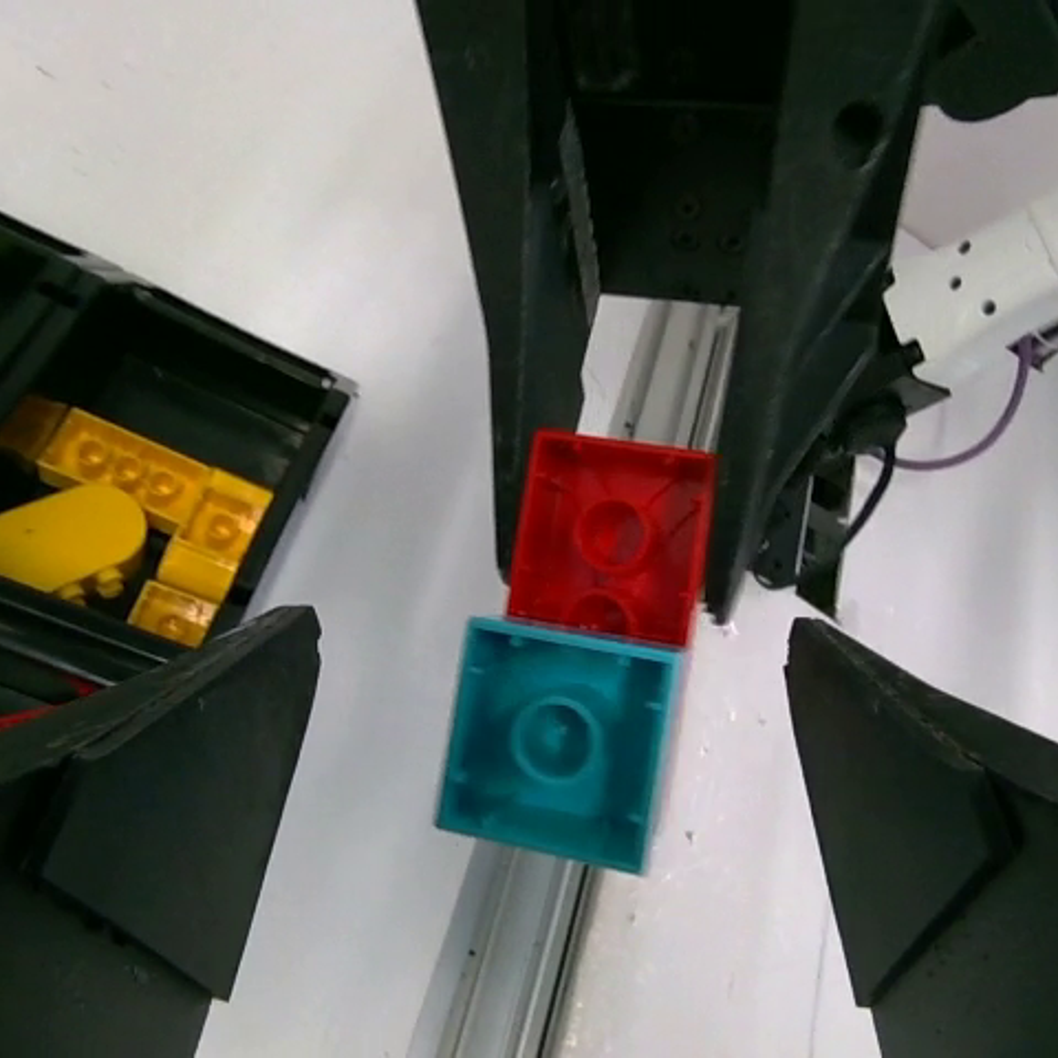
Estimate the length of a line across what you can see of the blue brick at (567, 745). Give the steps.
Physical span ≈ 3.2 cm
Opposite edges: (452, 725), (663, 762)
Span in pixels = √((663 − 452)² + (762 − 725)²) = 214 px
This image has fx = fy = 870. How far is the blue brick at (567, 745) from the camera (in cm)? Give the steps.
Distance from the camera = focal length × physical span ÷ span in pixels = 870 × 3.2 ÷ 214 = 13.0 cm
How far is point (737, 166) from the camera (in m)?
0.17
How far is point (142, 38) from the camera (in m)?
0.50
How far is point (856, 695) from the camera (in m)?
0.11
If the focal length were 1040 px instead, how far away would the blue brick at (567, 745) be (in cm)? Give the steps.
Distance from the camera = focal length × physical span ÷ span in pixels = 1040 × 3.2 ÷ 214 = 15.6 cm
